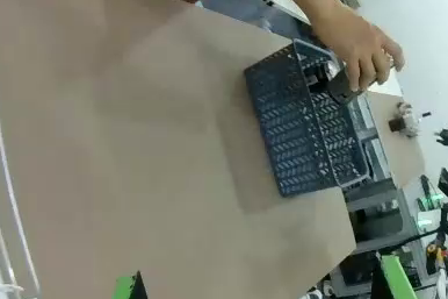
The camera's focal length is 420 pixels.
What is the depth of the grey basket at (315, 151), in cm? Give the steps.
Physical span ≈ 27.7 cm
Opposite edges: (283, 49), (326, 188)
Apparent span = sqrt((326 - 283)^2 + (188 - 49)^2) = 145 px
Distance = focal length * physical span / apparent span = 420 * 27.7 / 145 = 80.2 cm
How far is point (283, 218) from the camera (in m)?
0.818
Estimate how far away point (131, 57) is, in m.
0.585
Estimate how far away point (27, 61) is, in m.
0.432
